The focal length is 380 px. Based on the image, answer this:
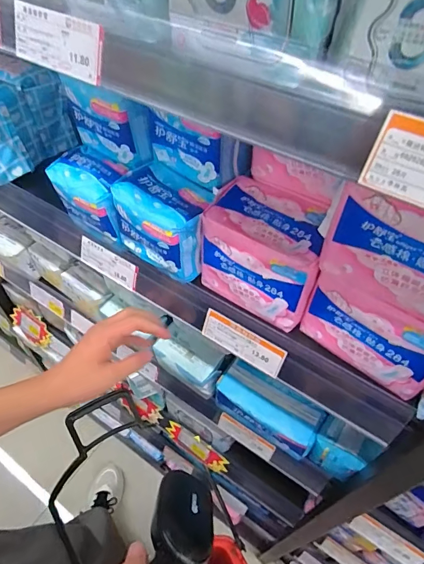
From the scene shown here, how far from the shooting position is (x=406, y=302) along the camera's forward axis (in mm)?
291

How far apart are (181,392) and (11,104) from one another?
50.8 cm

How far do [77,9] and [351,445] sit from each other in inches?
21.35

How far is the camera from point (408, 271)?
271 mm

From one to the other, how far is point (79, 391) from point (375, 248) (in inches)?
13.33

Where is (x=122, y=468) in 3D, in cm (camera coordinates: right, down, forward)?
(-32.7, 68.1, 137.3)

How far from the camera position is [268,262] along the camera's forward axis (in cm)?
34.6

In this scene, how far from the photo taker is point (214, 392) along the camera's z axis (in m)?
0.598

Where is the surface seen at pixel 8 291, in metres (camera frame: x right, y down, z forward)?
(-0.544, 0.024, 1.002)

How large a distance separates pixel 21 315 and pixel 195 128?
86.5cm

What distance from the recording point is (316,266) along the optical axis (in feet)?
1.094

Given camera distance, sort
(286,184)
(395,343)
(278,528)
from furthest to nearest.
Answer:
(278,528)
(286,184)
(395,343)

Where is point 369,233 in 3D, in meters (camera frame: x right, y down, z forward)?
(0.113, -0.035, 0.270)

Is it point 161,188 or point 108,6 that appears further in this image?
point 161,188

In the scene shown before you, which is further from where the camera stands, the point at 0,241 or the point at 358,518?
the point at 0,241

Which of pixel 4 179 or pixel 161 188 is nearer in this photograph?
pixel 161 188

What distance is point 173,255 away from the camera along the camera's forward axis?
399mm

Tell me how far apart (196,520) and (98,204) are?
0.340m

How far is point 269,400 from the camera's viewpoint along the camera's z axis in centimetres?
54.7

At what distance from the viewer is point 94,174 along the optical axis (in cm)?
41.8

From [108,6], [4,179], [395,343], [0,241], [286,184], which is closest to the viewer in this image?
[108,6]

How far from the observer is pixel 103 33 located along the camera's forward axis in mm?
261

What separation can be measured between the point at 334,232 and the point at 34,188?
1.439 feet
